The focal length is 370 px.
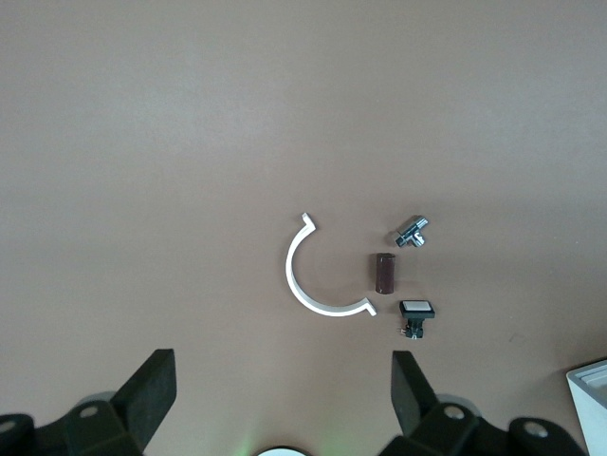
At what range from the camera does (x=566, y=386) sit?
0.637m

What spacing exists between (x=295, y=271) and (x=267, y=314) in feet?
0.301

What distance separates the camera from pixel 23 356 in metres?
0.662

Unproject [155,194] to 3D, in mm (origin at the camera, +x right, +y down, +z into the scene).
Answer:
(-244, -61, 591)

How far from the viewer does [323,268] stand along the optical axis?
1.990 ft

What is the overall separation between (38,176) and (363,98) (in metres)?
0.534

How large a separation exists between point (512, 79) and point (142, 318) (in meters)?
0.706

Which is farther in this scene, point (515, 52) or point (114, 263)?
point (114, 263)

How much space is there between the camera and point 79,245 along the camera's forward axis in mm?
614

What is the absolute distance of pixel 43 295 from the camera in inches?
25.02

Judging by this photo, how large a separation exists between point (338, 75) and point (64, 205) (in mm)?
486

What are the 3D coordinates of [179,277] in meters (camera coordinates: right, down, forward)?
(-0.214, 0.077, 0.619)

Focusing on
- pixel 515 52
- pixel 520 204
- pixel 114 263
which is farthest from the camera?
pixel 114 263

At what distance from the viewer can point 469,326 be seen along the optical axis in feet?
2.032

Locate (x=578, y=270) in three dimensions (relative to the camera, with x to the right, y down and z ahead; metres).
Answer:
(0.443, 0.062, 0.593)

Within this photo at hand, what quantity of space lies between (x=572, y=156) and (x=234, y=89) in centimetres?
52.4

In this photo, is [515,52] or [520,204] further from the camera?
[520,204]

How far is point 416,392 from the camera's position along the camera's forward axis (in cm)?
11.8

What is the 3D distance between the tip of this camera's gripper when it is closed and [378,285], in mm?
442

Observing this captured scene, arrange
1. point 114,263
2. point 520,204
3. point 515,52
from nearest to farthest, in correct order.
1. point 515,52
2. point 520,204
3. point 114,263

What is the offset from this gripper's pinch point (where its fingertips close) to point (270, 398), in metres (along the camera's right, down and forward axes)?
(-0.054, 0.238, 0.498)

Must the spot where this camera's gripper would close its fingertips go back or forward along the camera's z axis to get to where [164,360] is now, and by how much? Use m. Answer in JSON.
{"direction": "back", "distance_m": 0.025}

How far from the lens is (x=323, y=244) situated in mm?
598

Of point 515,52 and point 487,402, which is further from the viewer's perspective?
point 487,402

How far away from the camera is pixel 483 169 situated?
0.565 metres

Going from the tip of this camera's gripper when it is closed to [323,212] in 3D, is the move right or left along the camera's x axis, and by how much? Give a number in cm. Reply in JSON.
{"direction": "right", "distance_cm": 3.8}

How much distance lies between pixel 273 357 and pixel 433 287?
0.300 meters
